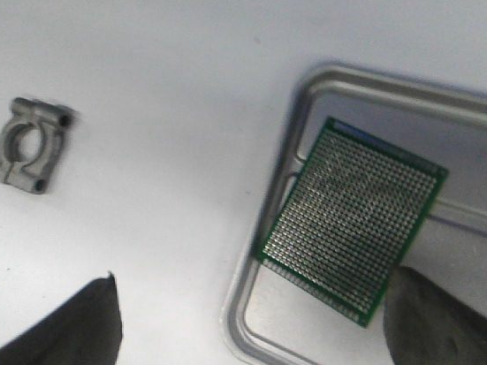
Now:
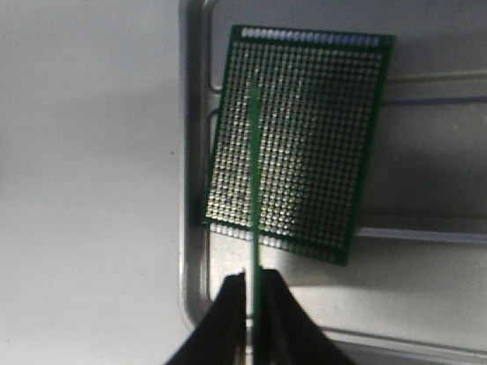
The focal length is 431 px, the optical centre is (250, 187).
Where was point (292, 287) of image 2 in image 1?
[312, 328]
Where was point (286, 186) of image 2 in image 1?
[336, 250]
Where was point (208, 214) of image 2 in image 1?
[265, 250]
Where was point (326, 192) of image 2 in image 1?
[366, 266]
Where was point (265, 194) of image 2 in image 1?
[317, 251]
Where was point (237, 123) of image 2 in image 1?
[310, 189]
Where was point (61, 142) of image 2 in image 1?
[155, 153]
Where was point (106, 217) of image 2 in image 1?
[173, 224]
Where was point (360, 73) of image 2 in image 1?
[416, 187]
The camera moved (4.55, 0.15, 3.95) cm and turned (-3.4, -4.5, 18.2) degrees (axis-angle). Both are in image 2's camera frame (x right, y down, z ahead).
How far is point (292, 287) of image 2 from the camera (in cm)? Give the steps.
In image 1: (312, 328)
Lens distortion: small
Without the rotation = (312, 328) rotated by (3.4, 4.5, -18.2) degrees = (383, 271)
Disparity in x = 383 - 292 = 91 px
Pixels from centre = 383 - 250 = 133 px
Depth = (focal length · move right - pixels from centre · move ahead) / disparity = (431 · 4.55 - 133 · 3.95) / 91 = (1961.05 - 525.35) / 91 = 1435.7 / 91 = 15.8 cm
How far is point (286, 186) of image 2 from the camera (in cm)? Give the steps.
In image 1: (336, 250)
Lens distortion: small
Without the rotation = (336, 250) rotated by (3.4, 4.5, -18.2) degrees = (382, 190)
Disparity in x = 382 - 286 = 96 px
Pixels from centre = 382 - 250 = 132 px
Depth = (focal length · move right - pixels from centre · move ahead) / disparity = (431 · 4.55 - 132 · 3.95) / 96 = (1961.05 - 521.4) / 96 = 1439.65 / 96 = 15.0 cm
